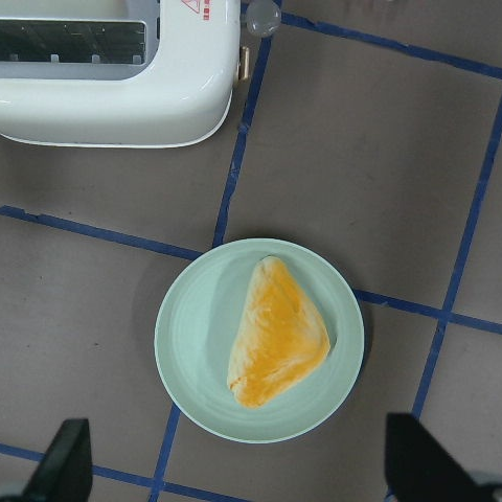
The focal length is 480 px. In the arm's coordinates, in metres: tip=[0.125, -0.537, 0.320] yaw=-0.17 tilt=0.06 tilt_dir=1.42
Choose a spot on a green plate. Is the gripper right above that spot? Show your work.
Green plate: pixel (202, 305)
Spot straight below the gripper: (213, 300)
Error right in the image ≈ -0.011 m
Error up in the image ≈ -0.004 m
Image right, in the arm's axes = (cos(yaw), sin(yaw)) = (cos(-0.17), sin(-0.17)) = (0.986, -0.169)
Image up, in the arm's axes = (-sin(yaw), cos(yaw)) = (0.169, 0.986)
Move = error right × image right + error up × image up = -0.011 × (0.986, -0.169) + (-0.004) × (0.169, 0.986) = (-0.012, -0.002) m
Goal = tip + move = (0.125, -0.537) + (-0.012, -0.002) = (0.113, -0.539) m
Distance to move = √((-0.012)² + (-0.002)²) = 0.012 m
Lined up (within 0.02 m)? 0.012 < 0.02, so yes
